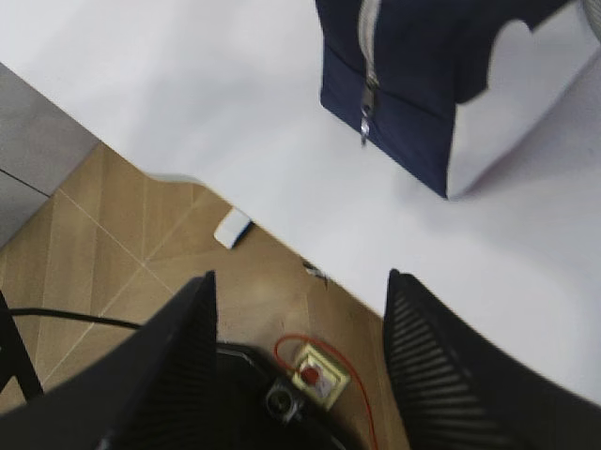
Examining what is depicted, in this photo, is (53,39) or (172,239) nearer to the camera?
(53,39)

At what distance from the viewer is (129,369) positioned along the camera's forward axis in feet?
0.249

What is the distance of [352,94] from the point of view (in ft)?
1.108

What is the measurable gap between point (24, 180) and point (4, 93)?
0.303 meters

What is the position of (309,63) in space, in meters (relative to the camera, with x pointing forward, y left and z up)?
(0.450, -0.007, 0.141)

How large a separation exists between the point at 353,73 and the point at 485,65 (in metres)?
0.093

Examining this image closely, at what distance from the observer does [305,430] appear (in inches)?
36.34

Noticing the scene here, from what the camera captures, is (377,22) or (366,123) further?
(366,123)

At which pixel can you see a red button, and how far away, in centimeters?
[313,375], 104.8 centimeters

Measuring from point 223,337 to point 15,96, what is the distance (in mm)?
877

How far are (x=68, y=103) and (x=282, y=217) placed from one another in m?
0.290

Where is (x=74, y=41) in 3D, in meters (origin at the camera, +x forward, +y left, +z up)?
(0.542, 0.265, 0.193)

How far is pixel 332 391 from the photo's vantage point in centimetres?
102.6

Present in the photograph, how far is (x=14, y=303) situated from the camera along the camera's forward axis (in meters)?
1.384

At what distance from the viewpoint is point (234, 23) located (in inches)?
19.36

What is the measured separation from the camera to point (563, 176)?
348 millimetres

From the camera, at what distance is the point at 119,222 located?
1.397 m

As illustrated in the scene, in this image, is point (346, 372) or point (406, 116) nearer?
point (406, 116)
